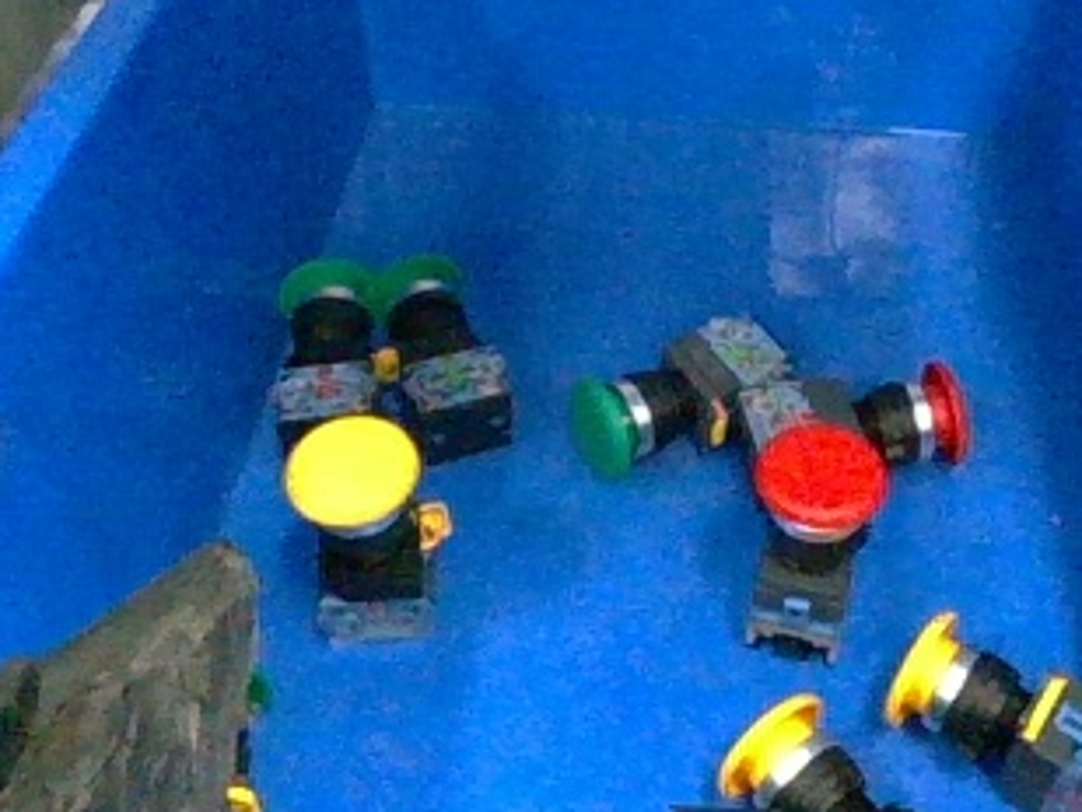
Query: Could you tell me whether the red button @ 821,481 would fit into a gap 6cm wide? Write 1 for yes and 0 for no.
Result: 1
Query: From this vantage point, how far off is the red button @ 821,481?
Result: The depth is 43.6cm.
